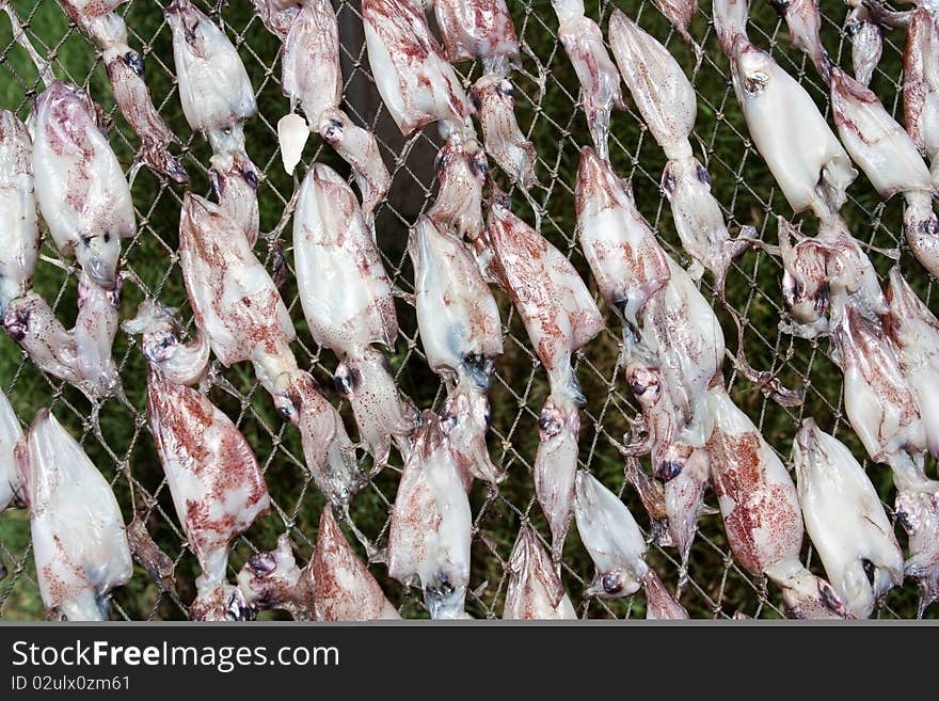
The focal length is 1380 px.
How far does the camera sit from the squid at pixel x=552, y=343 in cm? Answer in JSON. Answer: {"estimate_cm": 71.9}
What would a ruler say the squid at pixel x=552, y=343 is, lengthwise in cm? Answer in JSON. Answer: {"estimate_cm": 19.0}
